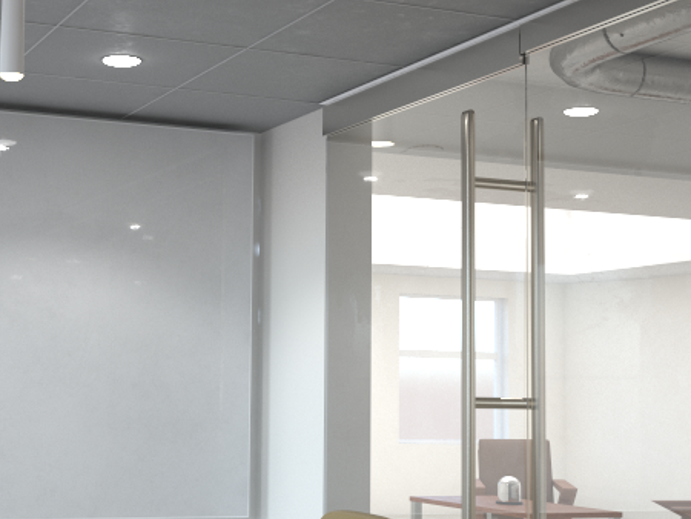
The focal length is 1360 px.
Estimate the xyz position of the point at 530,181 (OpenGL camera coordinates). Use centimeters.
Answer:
(84, 35, -638)

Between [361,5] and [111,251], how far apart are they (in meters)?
2.85

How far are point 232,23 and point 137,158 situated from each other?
2.22m

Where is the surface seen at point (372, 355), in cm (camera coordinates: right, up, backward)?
(14, -53, -758)

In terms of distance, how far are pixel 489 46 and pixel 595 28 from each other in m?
0.76

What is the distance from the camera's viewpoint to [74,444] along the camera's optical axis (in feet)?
26.7

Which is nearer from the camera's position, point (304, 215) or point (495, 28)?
point (495, 28)

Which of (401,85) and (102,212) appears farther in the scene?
(102,212)

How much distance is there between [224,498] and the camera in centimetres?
856

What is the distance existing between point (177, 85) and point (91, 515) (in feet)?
8.69

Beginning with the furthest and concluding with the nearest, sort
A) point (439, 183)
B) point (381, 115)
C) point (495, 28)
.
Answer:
point (381, 115)
point (439, 183)
point (495, 28)

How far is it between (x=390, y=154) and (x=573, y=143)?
158 cm

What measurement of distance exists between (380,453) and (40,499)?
2111mm

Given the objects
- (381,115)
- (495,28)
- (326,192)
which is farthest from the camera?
(326,192)

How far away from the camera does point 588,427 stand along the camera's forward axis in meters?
5.92

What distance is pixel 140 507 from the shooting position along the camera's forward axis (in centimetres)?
829

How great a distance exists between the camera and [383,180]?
758 centimetres

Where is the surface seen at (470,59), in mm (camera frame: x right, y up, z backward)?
(606, 985, -6837)

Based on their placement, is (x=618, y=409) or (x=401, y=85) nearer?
(x=618, y=409)

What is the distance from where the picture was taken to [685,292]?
546 centimetres

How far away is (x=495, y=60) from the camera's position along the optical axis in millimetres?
6646

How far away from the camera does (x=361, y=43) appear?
22.5ft

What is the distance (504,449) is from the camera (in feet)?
21.2
